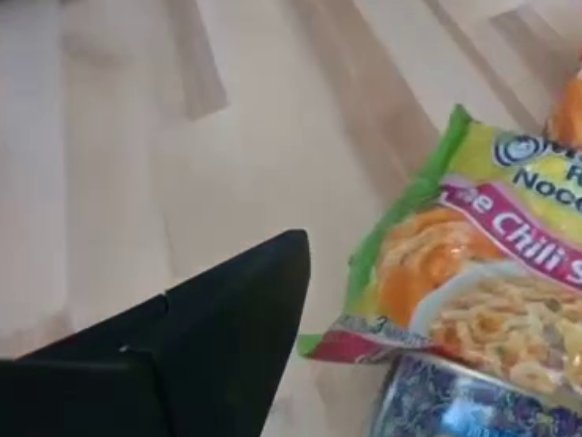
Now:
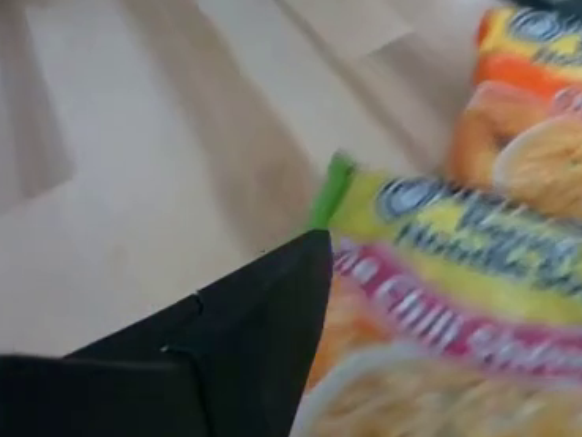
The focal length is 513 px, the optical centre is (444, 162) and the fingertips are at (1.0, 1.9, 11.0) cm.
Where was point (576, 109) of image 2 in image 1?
out of view
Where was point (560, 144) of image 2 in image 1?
out of view
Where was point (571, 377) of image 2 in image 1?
out of view
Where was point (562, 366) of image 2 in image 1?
out of view
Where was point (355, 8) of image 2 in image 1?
out of view
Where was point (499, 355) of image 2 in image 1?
out of view
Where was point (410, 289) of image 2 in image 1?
[522, 222]
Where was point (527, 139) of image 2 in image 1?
out of view
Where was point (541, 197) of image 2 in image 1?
out of view
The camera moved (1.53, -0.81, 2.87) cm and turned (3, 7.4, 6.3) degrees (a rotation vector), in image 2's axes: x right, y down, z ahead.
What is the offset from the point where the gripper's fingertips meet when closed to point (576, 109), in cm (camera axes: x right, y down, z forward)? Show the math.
Same point in image 1: out of view, so can't triangulate
Depth by eye ≈ 18.8 cm
Right of the camera = (x − centre x) × depth ÷ focal length = (576 − 444) × 18.8 ÷ 513 = 4.8 cm
Down from the camera = (y − centre y) × depth ÷ focal length = (109 − 162) × 18.8 ÷ 513 = -1.9 cm
From the fingertips = (right, down, depth) − fingertips = (4.8, -1.9, 18.8) − (1.0, 1.9, 11.0) = (3.8, -3.8, 7.8) cm
Would closing now pinch that exact spot? no
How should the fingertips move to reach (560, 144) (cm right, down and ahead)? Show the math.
Same point in image 1: out of view, so can't triangulate
Depth by eye ≈ 18.1 cm
Right of the camera = (x − centre x) × depth ÷ focal length = (560 − 444) × 18.1 ÷ 513 = 4.1 cm
Down from the camera = (y − centre y) × depth ÷ focal length = (144 − 162) × 18.1 ÷ 513 = -0.6 cm
From the fingertips = (right, down, depth) − fingertips = (4.1, -0.6, 18.1) − (1.0, 1.9, 11.0) = (3.1, -2.5, 7.1) cm
Would closing now pinch that exact spot? no
